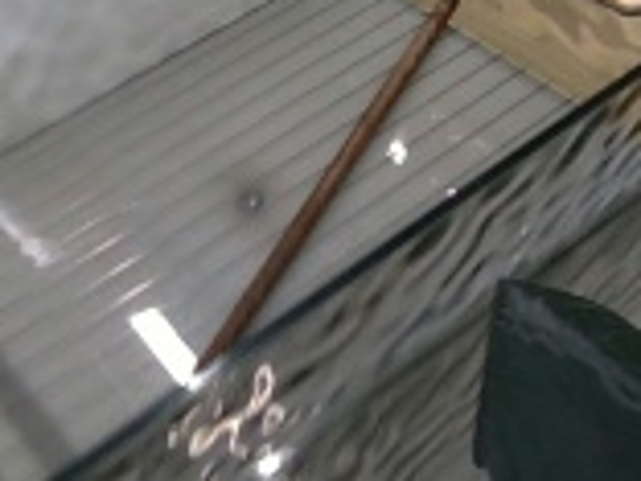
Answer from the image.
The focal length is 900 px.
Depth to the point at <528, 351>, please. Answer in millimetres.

95 mm

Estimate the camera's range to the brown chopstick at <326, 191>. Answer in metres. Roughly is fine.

0.29 m

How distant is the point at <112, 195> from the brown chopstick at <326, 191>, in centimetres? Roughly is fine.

7 cm

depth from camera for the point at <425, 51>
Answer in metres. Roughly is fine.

0.33 m

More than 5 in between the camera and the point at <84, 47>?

yep

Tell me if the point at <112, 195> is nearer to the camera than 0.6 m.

yep

